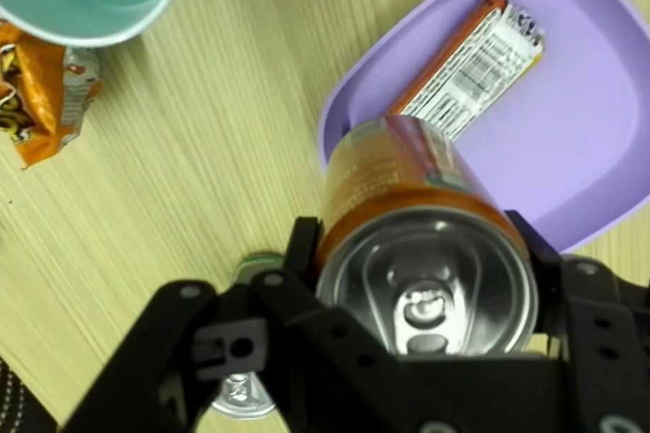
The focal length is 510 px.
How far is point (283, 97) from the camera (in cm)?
32.4
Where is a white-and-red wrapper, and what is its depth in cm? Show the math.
Position in the image: (475, 69)
Opposite edges: (442, 47), (500, 95)
Size in the image = √((500 − 442)² + (95 − 47)²) = 75 px
Real size ≈ 4.1 cm
Distance from the camera = focal length × real size / size in the image = 510 × 4.1 / 75 = 27.9 cm
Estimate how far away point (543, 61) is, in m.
0.297
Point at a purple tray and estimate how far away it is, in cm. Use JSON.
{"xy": [601, 114], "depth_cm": 31.0}
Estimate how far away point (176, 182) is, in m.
0.364
